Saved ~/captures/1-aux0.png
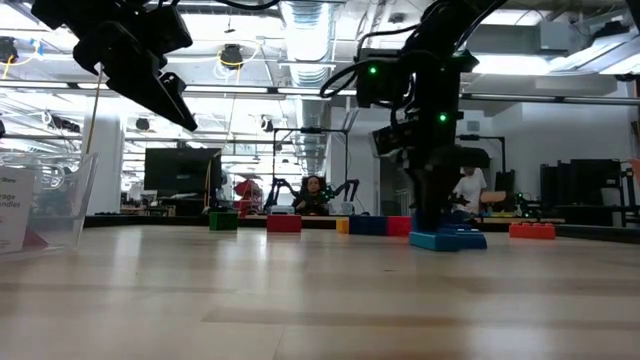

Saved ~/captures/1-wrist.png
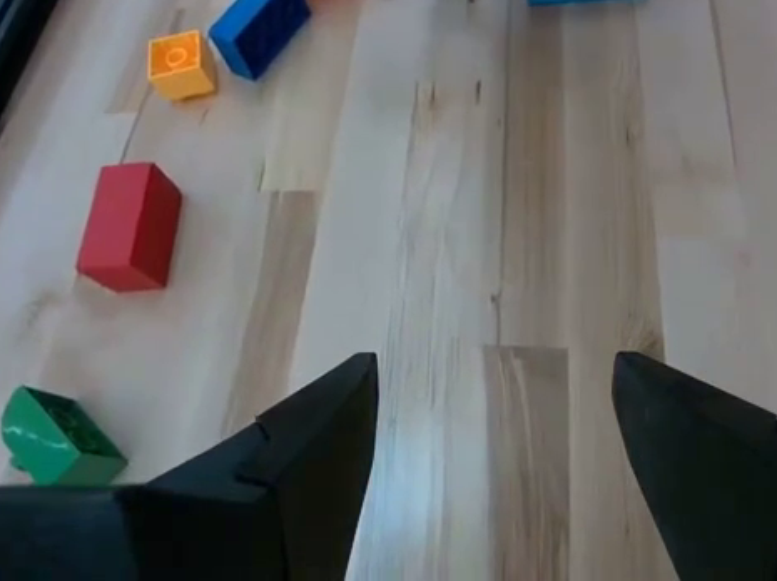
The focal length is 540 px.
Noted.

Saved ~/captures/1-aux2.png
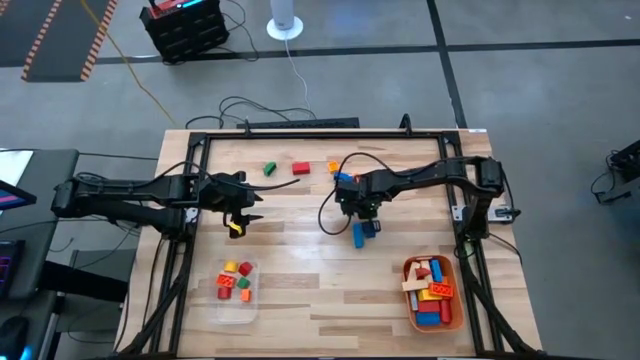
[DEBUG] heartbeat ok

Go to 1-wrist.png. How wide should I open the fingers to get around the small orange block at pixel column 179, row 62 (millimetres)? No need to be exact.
37 mm
